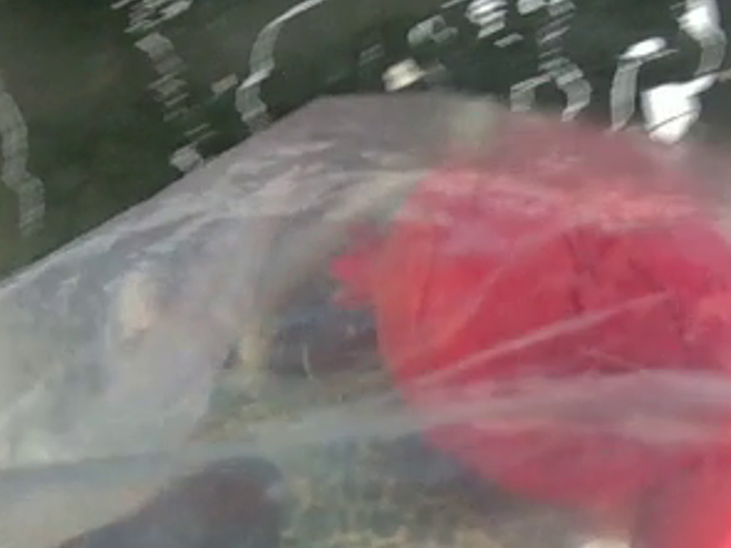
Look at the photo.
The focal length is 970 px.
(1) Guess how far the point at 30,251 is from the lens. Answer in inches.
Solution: 10.2 inches
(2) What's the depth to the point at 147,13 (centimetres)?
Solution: 25.9 centimetres
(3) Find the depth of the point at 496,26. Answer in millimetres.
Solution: 272 millimetres
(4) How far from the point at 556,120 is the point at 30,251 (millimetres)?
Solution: 143 millimetres
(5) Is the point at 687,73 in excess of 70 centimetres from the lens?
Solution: nope
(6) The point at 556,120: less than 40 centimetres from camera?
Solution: yep
